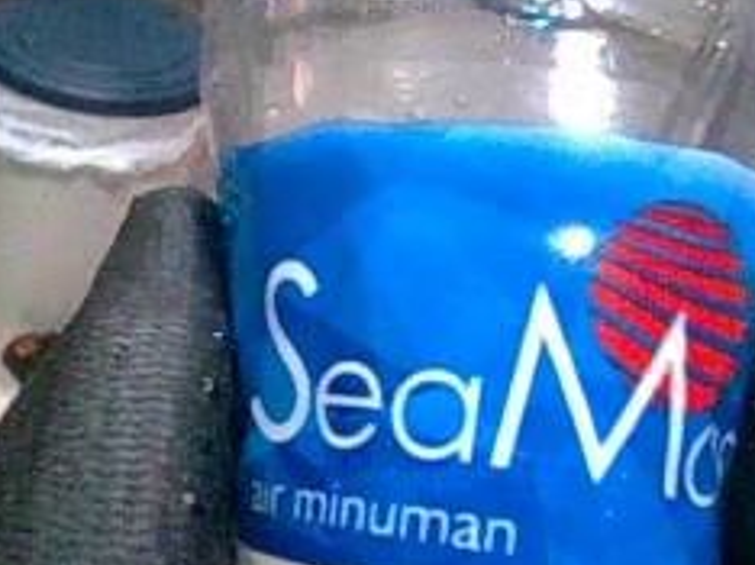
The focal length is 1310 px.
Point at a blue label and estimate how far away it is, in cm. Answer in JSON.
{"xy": [495, 321], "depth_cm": 6.7}
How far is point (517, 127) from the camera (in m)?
0.07
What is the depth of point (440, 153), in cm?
6.9
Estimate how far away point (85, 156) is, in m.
1.21
